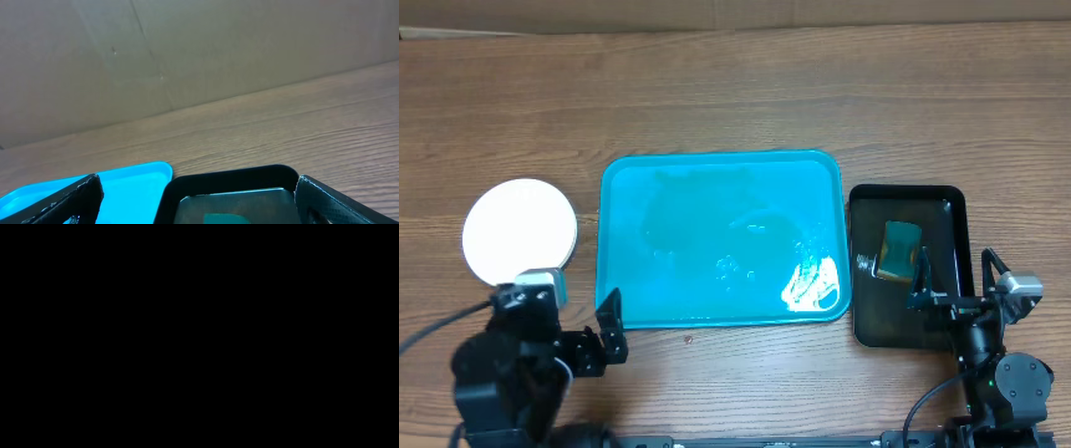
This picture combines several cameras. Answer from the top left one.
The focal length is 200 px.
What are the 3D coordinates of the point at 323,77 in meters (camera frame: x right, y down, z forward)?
(0.361, -0.099, 0.577)

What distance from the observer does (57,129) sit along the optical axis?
2.402 ft

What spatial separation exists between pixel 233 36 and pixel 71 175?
0.54 m

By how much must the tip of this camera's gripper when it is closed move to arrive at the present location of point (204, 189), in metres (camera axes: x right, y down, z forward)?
(0.010, 0.086, 0.217)

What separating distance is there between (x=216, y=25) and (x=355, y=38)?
368 mm

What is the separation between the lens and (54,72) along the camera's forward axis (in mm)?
624

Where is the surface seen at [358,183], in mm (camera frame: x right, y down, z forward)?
(214, 97, 267)

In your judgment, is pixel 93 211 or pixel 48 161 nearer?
pixel 93 211

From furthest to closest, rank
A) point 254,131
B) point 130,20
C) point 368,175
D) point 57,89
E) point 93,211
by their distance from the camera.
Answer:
point 57,89, point 130,20, point 254,131, point 368,175, point 93,211

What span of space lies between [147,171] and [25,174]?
1.357 feet

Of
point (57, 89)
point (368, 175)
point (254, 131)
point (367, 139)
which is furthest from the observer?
point (57, 89)

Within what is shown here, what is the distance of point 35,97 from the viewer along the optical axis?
2.209 feet

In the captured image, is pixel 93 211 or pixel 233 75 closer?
pixel 93 211

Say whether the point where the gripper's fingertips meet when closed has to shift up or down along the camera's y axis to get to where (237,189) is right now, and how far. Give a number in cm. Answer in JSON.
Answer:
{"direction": "down", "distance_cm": 8.2}

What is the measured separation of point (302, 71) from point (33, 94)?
852mm

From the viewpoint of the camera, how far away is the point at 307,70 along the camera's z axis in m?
0.57

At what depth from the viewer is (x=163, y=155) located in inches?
17.96

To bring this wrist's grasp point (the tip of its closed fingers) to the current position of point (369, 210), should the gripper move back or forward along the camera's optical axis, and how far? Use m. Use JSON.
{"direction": "back", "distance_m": 0.032}

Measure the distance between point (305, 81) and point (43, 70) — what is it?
792 millimetres

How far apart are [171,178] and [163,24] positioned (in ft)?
1.30

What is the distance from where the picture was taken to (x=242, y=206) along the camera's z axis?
0.922ft

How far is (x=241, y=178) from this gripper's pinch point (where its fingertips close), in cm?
21.9

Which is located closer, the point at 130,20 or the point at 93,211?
the point at 93,211

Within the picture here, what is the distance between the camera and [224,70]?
588mm

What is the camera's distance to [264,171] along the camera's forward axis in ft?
0.93

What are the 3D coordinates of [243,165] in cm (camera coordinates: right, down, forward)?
(8.1, 9.6, 35.9)

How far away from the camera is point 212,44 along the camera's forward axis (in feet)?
1.82
